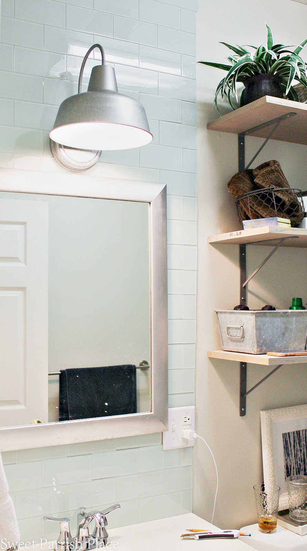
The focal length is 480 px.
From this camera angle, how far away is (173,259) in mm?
1594

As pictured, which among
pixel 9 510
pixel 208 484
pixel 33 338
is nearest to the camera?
pixel 9 510

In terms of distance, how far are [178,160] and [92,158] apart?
1.06 feet

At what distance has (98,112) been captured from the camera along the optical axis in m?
1.17

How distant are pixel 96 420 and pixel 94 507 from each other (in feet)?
0.86

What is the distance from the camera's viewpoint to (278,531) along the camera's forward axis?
1.58 meters

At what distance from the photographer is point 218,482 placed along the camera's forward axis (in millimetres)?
1642

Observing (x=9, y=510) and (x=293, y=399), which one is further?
(x=293, y=399)

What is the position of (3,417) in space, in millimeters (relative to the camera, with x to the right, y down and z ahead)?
(-412, 390, 1320)

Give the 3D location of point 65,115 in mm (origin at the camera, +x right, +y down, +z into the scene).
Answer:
(-220, -401, 1205)

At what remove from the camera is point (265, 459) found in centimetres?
170

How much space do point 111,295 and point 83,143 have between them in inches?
18.1

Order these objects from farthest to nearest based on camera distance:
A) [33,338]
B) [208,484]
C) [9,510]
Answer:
1. [208,484]
2. [33,338]
3. [9,510]

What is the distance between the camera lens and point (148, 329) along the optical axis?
153 cm

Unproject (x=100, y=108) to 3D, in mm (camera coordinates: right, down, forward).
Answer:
(-130, -405, 1171)

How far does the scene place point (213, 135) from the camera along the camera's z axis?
5.58 ft

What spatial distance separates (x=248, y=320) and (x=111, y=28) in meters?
1.02

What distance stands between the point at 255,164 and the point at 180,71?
0.43 m

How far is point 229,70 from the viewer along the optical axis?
158cm

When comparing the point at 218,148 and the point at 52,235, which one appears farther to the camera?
the point at 218,148

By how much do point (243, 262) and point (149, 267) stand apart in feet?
1.29

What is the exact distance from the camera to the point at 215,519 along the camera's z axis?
1633mm
